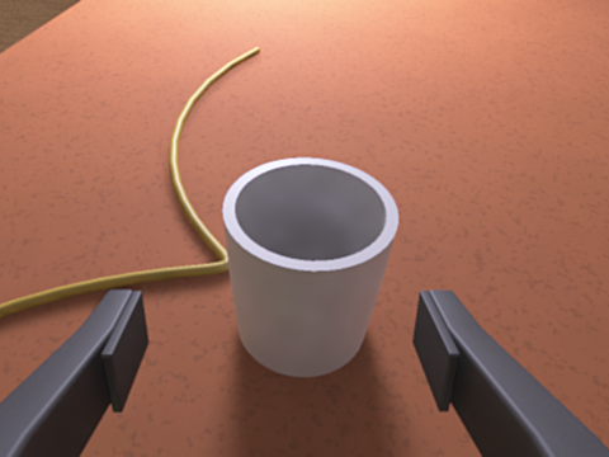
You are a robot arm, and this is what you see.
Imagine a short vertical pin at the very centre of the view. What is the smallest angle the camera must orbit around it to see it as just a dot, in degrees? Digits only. 48
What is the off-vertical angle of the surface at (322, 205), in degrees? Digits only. 2
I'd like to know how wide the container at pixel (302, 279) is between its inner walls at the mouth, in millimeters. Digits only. 57
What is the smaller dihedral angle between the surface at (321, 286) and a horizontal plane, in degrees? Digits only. 89
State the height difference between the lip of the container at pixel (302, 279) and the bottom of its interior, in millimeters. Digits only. 67
